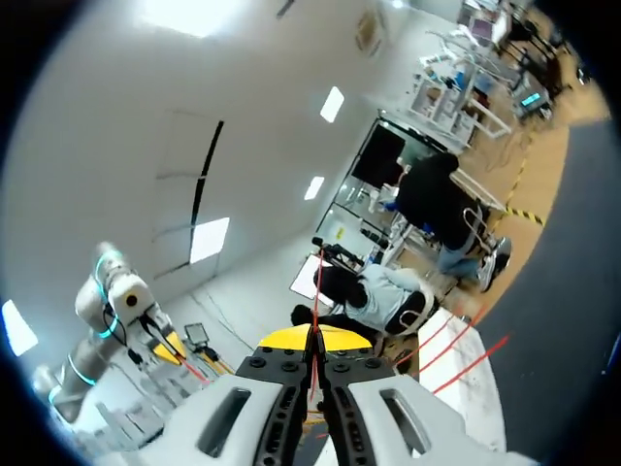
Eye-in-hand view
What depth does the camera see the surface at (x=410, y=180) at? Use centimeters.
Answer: 119.4
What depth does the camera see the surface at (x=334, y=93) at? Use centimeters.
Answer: 286.5
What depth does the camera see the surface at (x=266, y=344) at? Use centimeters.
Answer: 7.7
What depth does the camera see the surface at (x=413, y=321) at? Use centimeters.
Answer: 104.5
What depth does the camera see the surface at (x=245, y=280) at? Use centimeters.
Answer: 341.5
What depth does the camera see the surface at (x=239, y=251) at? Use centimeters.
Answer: 344.9
